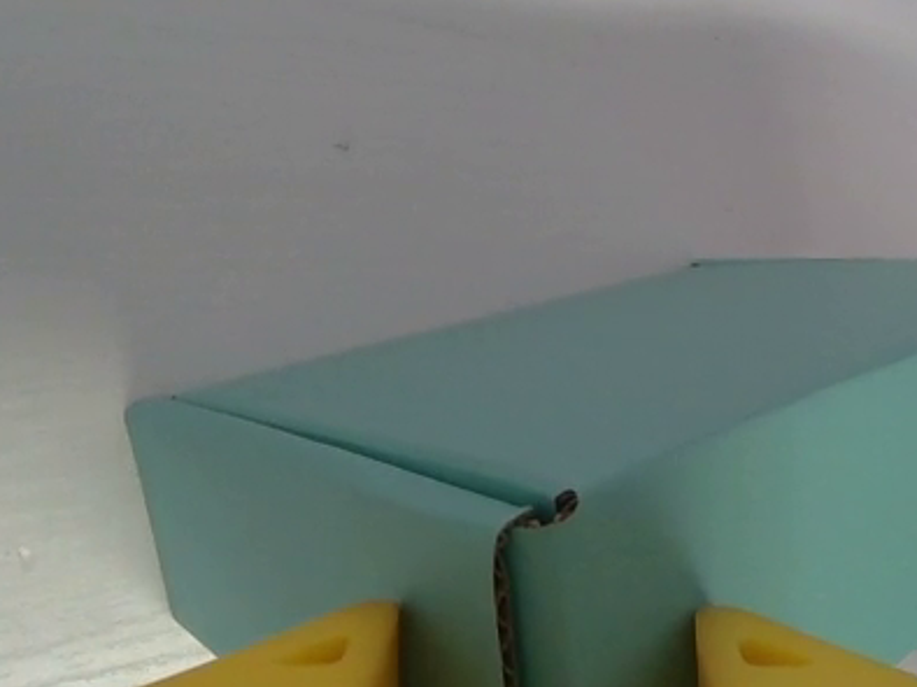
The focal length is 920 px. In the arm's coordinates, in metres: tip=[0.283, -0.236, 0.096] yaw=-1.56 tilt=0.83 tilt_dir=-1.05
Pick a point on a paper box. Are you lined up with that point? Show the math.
Paper box: at (829, 448)
Going straight down, the gripper lands at: (557, 653)
Error right in the image ≈ 0.032 m
Error up in the image ≈ 0.018 m
Image right, in the arm's axes = (cos(yaw), sin(yaw)) = (cos(-1.56), sin(-1.56)) = (0.011, -1.000)
Image up, in the arm's axes = (-sin(yaw), cos(yaw)) = (1.000, 0.011)
Move = error right × image right + error up × image up = 0.032 × (0.011, -1.000) + 0.018 × (1.000, 0.011) = (0.018, -0.032) m
Target = tip + move = (0.283, -0.236) + (0.018, -0.032) = (0.301, -0.268) m
Distance to move = √(0.018² + (-0.032)²) = 0.037 m
Lined up (within 0.02 m)? 0.037 ≥ 0.02, so no
